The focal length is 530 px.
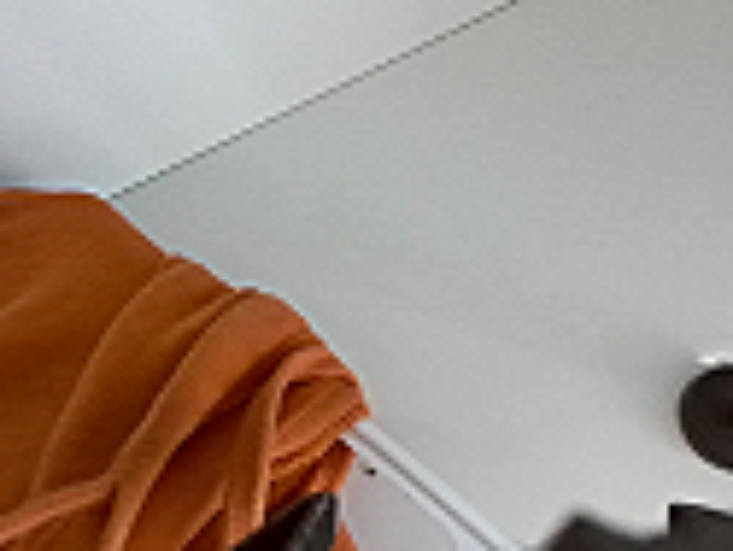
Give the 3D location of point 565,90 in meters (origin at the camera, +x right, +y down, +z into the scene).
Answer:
(0.111, -0.103, 0.288)

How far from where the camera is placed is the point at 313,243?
28.1 centimetres

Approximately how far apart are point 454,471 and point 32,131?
0.26 metres

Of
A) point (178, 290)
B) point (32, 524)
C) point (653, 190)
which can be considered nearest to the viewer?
point (32, 524)

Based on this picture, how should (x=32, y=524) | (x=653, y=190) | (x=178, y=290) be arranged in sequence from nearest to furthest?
(x=32, y=524) < (x=178, y=290) < (x=653, y=190)

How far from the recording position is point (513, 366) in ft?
0.81

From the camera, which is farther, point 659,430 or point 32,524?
point 659,430

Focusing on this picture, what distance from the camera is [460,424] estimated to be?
0.24 metres

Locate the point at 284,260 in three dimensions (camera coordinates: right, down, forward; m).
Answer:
(-0.043, -0.008, 0.280)

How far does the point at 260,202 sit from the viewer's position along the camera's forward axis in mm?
292

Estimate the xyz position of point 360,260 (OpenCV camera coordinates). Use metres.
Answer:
(-0.003, -0.008, 0.275)

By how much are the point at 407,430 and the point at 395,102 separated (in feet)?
0.59

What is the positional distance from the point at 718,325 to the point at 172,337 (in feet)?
0.79

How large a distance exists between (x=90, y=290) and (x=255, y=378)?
0.269 feet

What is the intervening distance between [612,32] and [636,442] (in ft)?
0.74

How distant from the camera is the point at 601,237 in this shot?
0.26m

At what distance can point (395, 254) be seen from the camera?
273 millimetres

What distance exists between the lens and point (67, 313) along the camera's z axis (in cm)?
19.7

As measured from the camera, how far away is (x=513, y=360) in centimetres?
24.8

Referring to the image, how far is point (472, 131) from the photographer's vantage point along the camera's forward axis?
288 millimetres

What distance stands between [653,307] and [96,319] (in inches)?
9.55

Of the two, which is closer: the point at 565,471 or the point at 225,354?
the point at 225,354

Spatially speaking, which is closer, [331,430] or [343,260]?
[331,430]
